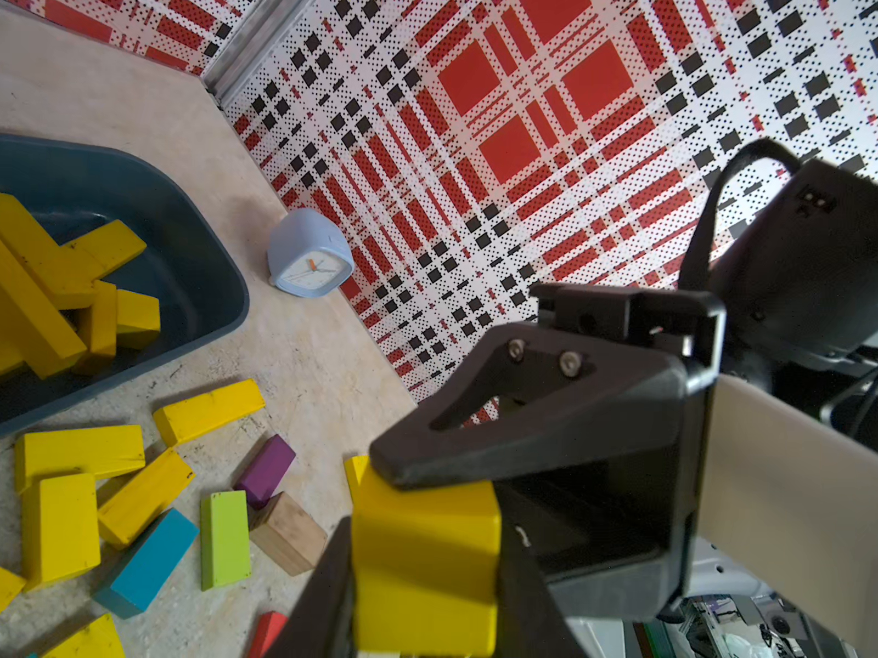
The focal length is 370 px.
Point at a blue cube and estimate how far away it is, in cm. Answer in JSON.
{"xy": [128, 590], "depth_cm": 21.3}
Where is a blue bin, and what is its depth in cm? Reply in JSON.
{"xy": [81, 186], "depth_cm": 29.4}
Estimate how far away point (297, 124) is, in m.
0.643
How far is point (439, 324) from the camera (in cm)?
69.0
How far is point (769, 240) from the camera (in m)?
0.145
